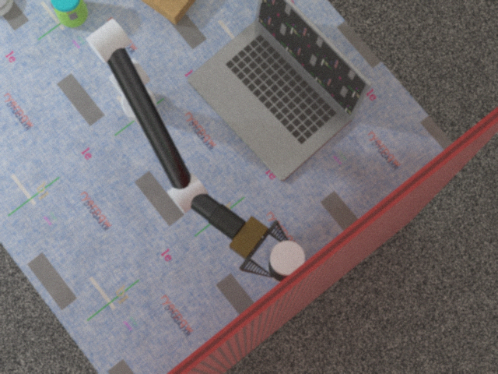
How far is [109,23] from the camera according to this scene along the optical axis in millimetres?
1776

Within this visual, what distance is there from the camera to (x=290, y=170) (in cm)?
206.5

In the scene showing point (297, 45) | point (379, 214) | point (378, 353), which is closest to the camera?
point (379, 214)

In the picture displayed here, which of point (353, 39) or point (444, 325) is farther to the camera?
point (444, 325)

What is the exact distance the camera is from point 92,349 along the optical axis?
1990 mm

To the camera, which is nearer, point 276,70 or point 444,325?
point 276,70

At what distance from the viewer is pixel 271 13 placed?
2.046 m

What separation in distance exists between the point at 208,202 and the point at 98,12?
0.597 meters

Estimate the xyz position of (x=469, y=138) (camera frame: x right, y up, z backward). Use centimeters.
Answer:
(38.2, 8.4, -156.3)

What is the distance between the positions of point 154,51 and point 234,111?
243 mm

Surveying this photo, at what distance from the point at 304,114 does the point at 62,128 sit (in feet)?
1.849

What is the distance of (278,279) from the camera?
1.863 meters

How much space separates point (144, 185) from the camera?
2.070 meters

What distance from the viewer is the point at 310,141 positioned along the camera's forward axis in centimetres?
208.0

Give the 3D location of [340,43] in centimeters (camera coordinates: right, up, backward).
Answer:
(21.7, 34.1, -214.5)

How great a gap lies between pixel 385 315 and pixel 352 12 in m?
1.015

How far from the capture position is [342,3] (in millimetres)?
3045
